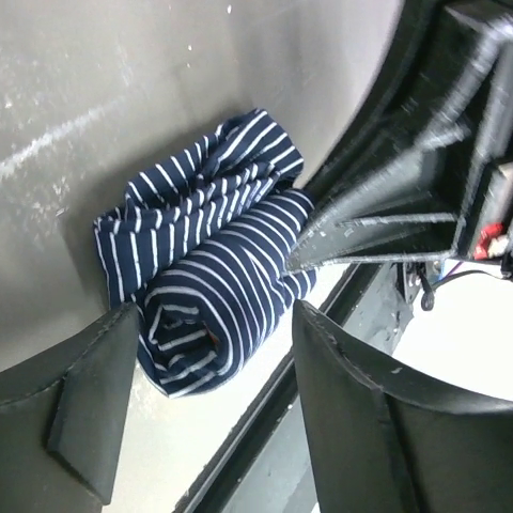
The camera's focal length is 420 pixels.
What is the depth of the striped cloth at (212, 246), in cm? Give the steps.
Real size ≈ 7.9 cm
Edge pixels: (161, 163), (266, 335)
Size in pixels = √((266 − 161)² + (335 − 163)²) = 202 px
Distance from the camera = focal length × real size ÷ size in pixels = 420 × 7.9 ÷ 202 = 16.4 cm
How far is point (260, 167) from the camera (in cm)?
17.9
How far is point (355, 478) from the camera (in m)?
0.08
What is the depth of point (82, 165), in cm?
13.9
